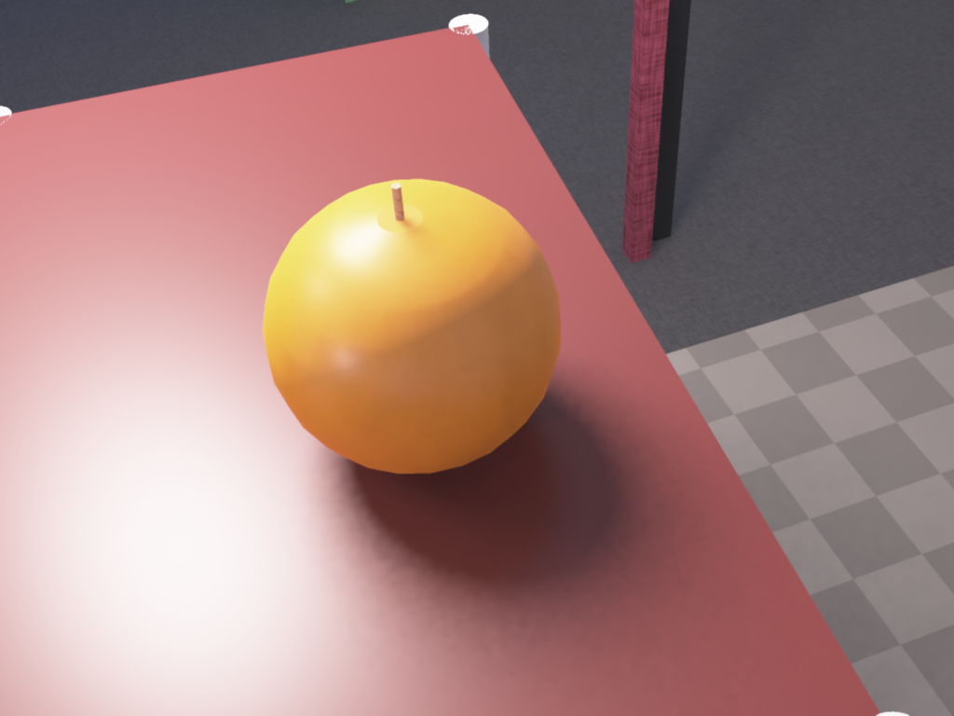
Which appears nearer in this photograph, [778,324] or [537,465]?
[537,465]

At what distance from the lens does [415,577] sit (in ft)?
1.000

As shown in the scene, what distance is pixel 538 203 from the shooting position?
0.416m

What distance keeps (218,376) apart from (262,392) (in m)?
0.017

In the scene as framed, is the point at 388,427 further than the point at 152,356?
No

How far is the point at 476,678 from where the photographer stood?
28.3 centimetres

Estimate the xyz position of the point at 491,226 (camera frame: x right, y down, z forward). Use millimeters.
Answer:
(4, -34, 297)

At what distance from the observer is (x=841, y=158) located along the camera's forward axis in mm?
2039

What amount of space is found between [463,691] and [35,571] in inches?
4.84

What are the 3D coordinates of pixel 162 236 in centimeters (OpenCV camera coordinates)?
(-11.3, -4.4, 41.4)

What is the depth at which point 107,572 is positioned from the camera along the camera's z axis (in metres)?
0.311

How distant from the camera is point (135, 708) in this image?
28.2cm

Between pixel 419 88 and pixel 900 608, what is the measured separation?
403 millimetres

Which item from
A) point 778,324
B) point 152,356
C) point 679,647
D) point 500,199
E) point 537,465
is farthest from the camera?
point 778,324

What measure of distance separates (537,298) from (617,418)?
2.42 inches

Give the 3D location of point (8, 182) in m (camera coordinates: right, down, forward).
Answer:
(-0.180, -0.068, 0.442)

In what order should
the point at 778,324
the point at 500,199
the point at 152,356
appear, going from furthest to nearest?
1. the point at 778,324
2. the point at 500,199
3. the point at 152,356

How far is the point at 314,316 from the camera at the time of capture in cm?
28.5

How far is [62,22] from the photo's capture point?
2.540m

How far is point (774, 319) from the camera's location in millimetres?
1759

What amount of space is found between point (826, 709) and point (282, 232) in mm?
243

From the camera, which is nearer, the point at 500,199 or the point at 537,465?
the point at 537,465

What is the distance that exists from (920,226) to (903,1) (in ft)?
2.497
